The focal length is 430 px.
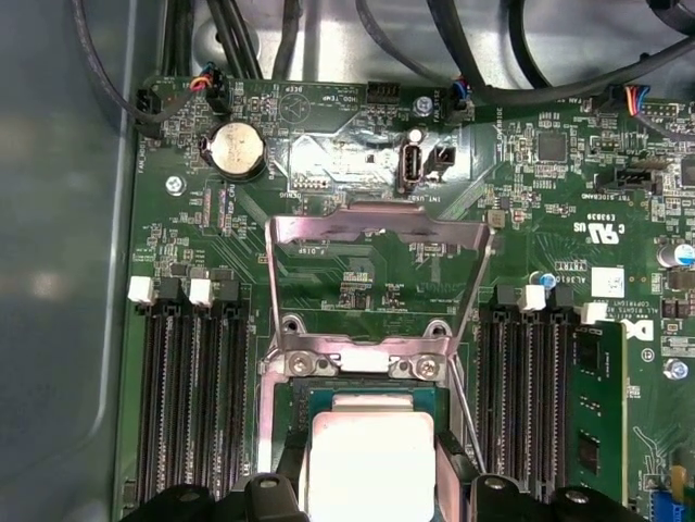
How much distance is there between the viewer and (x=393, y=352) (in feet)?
0.513

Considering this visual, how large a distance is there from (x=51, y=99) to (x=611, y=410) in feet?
0.629

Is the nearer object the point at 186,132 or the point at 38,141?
the point at 38,141

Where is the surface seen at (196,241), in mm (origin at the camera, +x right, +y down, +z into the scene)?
(-58, -9, 163)

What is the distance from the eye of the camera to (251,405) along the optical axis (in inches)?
6.24

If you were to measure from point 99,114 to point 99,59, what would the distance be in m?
0.019

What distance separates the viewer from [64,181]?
12.7 cm

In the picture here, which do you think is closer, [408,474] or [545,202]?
[408,474]

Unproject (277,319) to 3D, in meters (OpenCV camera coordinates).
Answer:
(-0.025, 0.019, 0.156)

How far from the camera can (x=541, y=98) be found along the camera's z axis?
163 millimetres

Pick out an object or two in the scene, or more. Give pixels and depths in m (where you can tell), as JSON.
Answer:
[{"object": "coin battery", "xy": [237, 149], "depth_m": 0.160}, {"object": "cpu cover", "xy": [376, 224]}]

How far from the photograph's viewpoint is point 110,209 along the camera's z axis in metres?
0.154

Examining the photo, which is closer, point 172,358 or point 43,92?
point 43,92

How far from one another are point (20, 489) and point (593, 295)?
0.197 m

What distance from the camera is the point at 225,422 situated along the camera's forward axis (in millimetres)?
158

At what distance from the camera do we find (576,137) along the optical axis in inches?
6.69

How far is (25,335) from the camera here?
11.4 cm

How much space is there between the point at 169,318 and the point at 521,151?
0.149 meters
